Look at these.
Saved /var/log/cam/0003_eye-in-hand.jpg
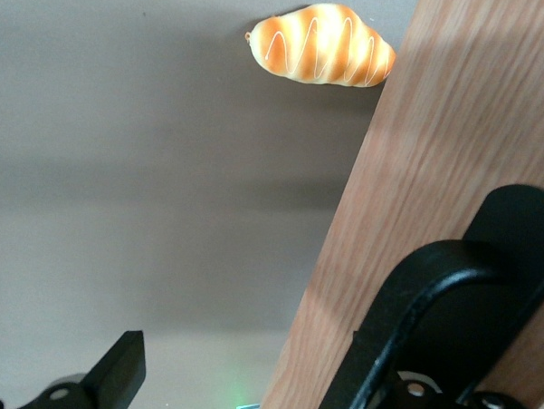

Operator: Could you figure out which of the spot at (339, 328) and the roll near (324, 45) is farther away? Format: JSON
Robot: {"answer": "roll near (324, 45)"}
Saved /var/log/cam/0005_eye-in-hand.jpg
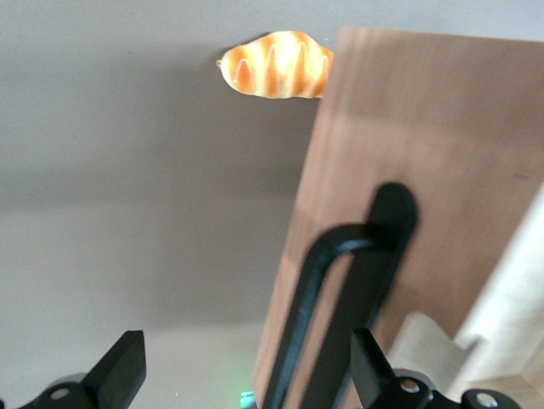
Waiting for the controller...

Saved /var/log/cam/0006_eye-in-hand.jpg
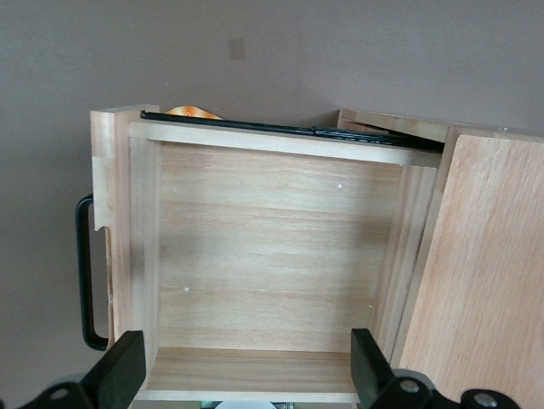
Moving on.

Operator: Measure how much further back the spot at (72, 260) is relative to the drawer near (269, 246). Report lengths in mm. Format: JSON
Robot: {"answer_mm": 205}
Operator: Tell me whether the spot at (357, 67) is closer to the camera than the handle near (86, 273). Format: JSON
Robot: {"answer": false}
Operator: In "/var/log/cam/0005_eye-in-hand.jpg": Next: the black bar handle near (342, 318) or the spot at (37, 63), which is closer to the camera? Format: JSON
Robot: {"answer": "black bar handle near (342, 318)"}
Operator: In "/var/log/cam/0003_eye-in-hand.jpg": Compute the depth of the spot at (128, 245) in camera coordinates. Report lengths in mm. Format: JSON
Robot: {"answer_mm": 360}
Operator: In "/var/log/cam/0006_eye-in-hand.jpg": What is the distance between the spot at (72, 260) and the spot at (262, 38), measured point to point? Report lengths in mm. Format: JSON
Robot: {"answer_mm": 487}
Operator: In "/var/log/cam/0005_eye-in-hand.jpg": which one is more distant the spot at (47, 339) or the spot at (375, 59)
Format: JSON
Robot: {"answer": "spot at (47, 339)"}
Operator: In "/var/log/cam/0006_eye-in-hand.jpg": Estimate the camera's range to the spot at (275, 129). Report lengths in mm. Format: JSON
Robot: {"answer_mm": 325}
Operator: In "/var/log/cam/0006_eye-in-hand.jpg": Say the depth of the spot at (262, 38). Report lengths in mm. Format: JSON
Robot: {"answer_mm": 530}
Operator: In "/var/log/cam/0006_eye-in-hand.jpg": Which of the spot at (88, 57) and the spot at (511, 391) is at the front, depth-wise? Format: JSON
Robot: {"answer": "spot at (511, 391)"}
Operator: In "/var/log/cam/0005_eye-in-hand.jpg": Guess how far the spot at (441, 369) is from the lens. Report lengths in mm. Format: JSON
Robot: {"answer_mm": 132}
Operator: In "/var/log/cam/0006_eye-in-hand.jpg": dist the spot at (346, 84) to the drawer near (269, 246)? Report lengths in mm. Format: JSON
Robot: {"answer_mm": 312}
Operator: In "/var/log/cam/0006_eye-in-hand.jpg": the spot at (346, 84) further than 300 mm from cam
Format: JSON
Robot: {"answer": true}
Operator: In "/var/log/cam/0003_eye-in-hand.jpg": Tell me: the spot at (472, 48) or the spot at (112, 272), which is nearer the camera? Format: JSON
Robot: {"answer": "spot at (472, 48)"}
